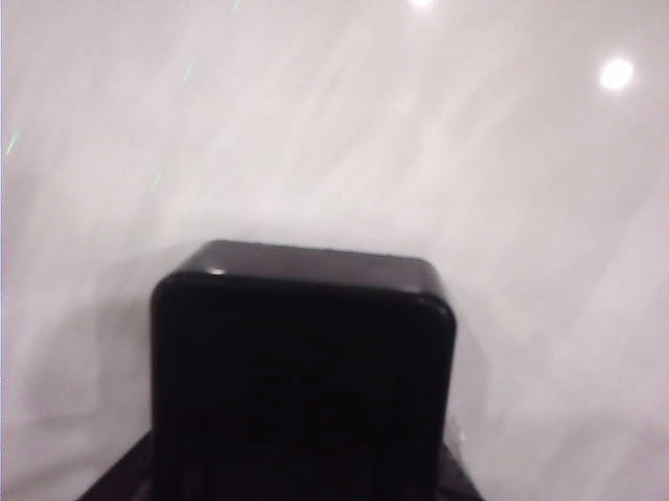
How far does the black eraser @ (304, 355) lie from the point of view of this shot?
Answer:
10 centimetres
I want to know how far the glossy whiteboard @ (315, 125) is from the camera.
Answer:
10 centimetres
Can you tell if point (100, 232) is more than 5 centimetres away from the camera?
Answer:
Yes
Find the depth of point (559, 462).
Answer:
12 centimetres
